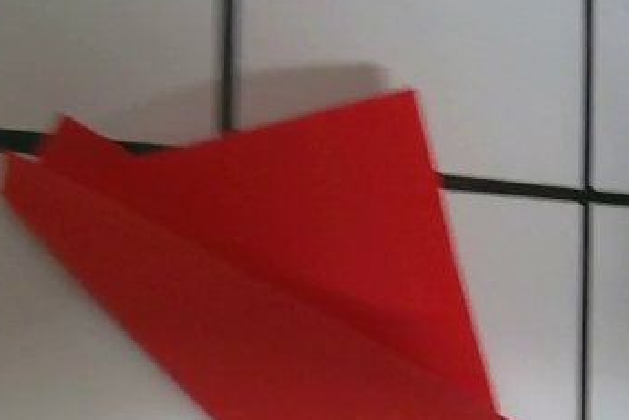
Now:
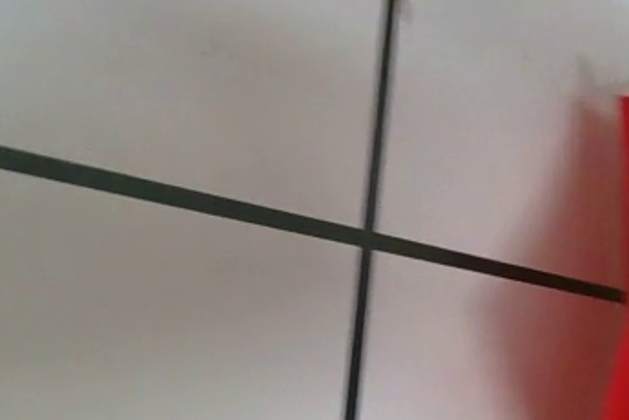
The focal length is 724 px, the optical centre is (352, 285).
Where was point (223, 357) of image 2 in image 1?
[55, 313]
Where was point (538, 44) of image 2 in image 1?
out of view
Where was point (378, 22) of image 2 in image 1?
out of view
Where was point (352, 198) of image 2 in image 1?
[201, 115]
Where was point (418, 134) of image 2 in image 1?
[280, 30]
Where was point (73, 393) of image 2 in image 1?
out of view
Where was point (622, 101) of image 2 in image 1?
out of view
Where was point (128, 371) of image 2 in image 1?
out of view
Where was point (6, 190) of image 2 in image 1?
out of view
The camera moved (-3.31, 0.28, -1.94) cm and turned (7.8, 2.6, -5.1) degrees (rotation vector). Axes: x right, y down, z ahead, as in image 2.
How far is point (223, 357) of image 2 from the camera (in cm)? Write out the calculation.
In image 1: (55, 313)
Lens distortion: small
Without the rotation = (55, 313) rotated by (-7.8, -2.6, 5.1) degrees = (6, 385)
Parallax in x = 6 − 223 = -217 px
Pixels from centre = 6 − 352 = -346 px
Depth = (focal length × move right − pixels from centre × move ahead) / parallax = (724 × (-3.31) − (-346) × (-1.94)) / (-217) = (-2396.44 − 671.24) / (-217) = -3067.68 / (-217) = 14.1 cm
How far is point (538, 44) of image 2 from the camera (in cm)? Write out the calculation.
In image 1: out of view, so can't triangulate
Estimated depth ≈ 19.4 cm
